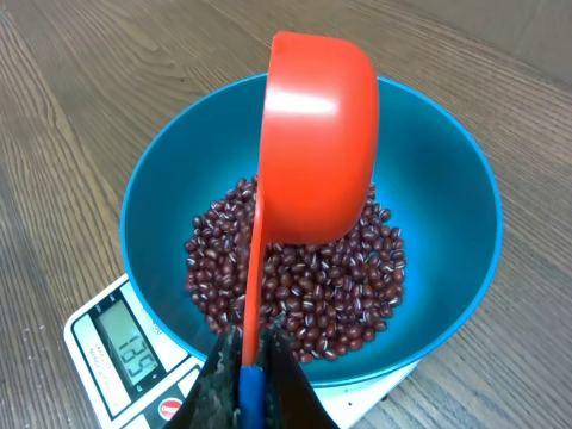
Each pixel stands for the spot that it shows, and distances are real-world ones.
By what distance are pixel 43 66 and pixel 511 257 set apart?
49.1 cm

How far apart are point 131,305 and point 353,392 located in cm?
14.1

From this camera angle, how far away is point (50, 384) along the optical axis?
0.232 meters

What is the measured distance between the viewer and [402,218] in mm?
229

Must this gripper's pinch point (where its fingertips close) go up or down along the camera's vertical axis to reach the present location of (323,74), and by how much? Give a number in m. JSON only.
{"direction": "up", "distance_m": 0.072}

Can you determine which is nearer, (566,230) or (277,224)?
(277,224)

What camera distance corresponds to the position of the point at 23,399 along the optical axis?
228 mm

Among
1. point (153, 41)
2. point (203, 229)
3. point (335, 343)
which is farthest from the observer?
point (153, 41)

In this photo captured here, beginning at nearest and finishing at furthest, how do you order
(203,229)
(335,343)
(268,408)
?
1. (268,408)
2. (335,343)
3. (203,229)

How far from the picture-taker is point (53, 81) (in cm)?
40.1

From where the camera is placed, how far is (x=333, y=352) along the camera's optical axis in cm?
18.7

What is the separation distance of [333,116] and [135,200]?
120 mm

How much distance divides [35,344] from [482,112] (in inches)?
15.19

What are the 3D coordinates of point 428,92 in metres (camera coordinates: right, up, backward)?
(0.128, 0.110, -0.355)

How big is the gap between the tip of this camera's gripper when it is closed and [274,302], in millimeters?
101

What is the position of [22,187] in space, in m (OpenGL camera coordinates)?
(-0.230, 0.023, -0.322)

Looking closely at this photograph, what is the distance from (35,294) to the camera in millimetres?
266

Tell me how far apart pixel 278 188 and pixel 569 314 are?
0.231m

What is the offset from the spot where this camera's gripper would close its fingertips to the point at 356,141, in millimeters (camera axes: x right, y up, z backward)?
(24, 54, -8)

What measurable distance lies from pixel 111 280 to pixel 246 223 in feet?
0.393

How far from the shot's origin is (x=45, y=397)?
22.8cm

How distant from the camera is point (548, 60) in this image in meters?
0.350

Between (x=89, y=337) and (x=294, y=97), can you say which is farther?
(x=89, y=337)

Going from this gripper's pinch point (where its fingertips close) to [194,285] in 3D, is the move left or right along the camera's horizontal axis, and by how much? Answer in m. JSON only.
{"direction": "left", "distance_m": 0.041}

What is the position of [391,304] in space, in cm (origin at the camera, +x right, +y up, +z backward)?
(5.4, -4.6, -20.4)

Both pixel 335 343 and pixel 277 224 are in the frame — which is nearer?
pixel 277 224

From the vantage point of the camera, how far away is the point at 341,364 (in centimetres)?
18.4
